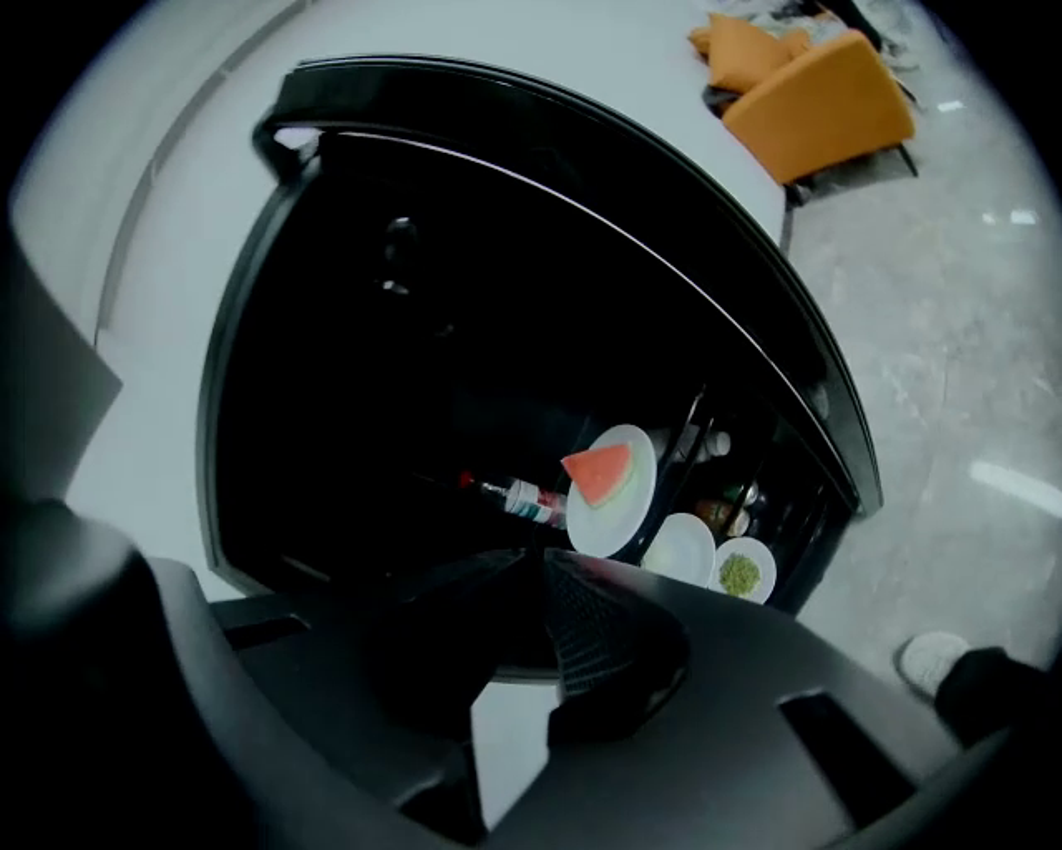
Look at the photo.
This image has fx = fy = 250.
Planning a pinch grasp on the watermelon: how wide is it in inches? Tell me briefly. It measures about 2.3 in.
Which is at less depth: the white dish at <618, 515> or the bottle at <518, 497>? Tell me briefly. The white dish, by the look of it.
